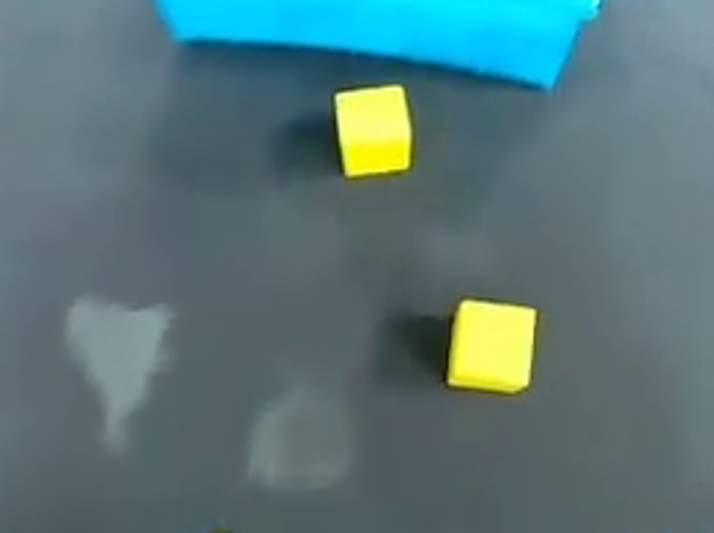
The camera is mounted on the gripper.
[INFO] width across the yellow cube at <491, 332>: 3.1 centimeters.
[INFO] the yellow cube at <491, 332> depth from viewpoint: 22.7 centimeters.
